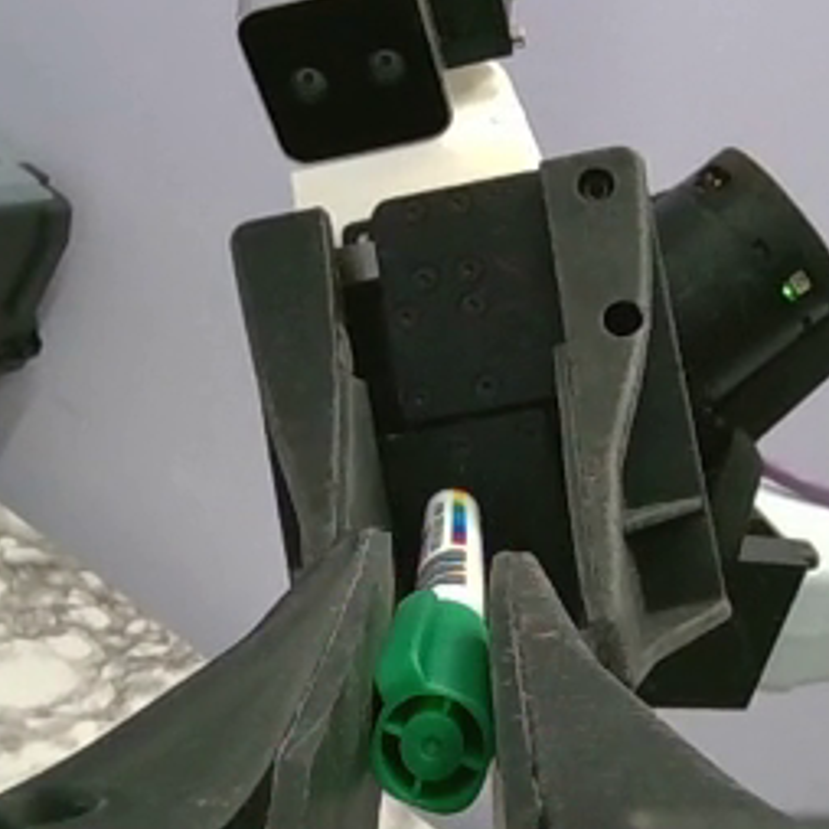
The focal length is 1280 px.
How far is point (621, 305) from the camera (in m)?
0.25
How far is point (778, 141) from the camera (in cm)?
78.2
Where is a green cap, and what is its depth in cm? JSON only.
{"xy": [432, 735], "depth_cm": 12.3}
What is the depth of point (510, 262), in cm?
26.9
